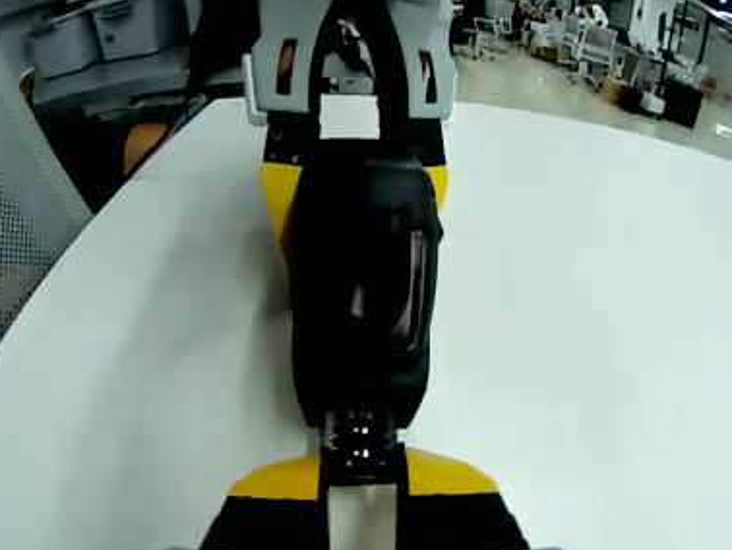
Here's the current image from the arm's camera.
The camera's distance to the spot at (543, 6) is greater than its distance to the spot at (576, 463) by 434.8cm.
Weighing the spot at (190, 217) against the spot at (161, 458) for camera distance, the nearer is the spot at (161, 458).
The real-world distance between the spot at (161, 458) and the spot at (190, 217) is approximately 16.7cm.
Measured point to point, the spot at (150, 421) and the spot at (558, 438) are 16.5cm apart.
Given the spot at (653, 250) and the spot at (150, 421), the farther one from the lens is the spot at (653, 250).
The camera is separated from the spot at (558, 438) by 14.4cm.
